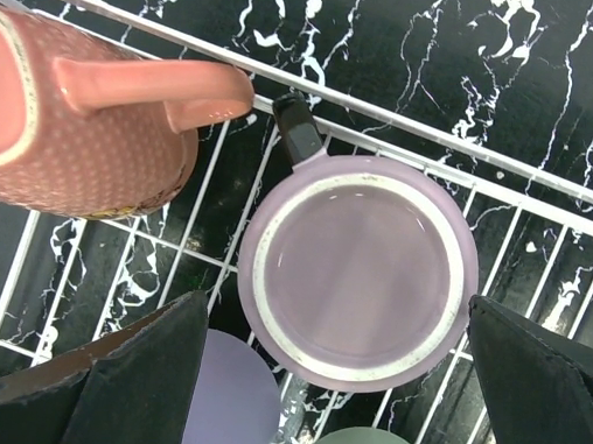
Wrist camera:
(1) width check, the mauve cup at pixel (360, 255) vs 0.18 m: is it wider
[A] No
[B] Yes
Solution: A
